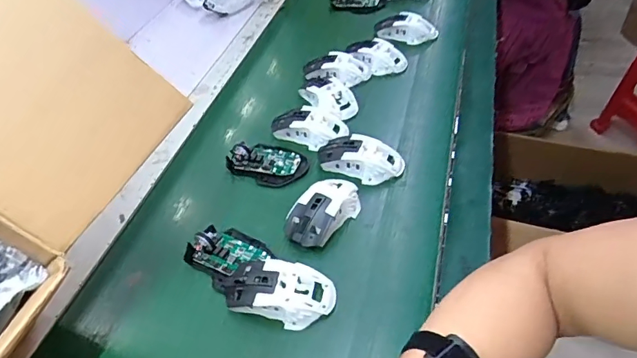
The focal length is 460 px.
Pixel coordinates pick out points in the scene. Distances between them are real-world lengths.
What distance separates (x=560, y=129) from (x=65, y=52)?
5.347 feet

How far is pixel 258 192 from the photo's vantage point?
61.9 centimetres

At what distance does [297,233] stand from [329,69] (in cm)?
32.7

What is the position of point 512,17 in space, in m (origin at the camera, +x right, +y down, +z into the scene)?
(0.516, -0.430, 1.218)

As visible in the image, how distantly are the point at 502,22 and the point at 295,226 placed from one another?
0.987m

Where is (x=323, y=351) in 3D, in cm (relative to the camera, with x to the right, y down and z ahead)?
(0.5, 16.9, 44.7)

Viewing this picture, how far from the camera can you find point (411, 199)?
580mm

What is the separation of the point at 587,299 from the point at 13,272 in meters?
0.477

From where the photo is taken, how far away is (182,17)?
1.027m

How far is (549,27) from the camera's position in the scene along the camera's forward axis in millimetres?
1265

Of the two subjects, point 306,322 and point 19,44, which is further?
point 306,322

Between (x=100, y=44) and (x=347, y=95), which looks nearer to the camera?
(x=100, y=44)

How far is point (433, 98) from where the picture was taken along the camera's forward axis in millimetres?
707

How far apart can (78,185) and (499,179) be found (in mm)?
1258

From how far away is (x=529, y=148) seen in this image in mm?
1344

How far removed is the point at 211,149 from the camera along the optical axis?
70.4 centimetres

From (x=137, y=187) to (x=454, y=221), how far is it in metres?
0.430

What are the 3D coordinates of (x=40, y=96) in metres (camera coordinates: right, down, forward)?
(-0.252, -0.075, 0.415)

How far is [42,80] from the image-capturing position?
1.346ft

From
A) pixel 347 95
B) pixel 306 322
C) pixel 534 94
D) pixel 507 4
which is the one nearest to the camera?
pixel 306 322

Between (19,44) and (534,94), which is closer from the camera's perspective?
(19,44)

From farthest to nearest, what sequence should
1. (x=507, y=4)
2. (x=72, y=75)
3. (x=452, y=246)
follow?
(x=507, y=4) → (x=452, y=246) → (x=72, y=75)

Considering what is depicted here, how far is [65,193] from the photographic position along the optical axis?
0.433 meters
